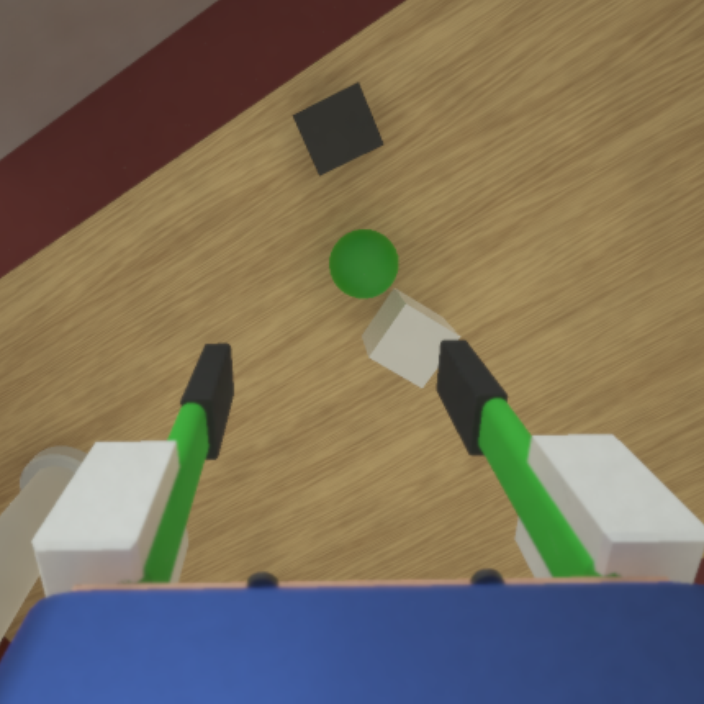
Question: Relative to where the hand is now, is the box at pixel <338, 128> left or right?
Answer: Right.

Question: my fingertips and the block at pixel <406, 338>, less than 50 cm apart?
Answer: Yes.

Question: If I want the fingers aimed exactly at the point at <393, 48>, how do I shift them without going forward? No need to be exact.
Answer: Right by 7 cm / up by 14 cm.

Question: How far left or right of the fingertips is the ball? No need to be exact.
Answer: Right by 4 cm.

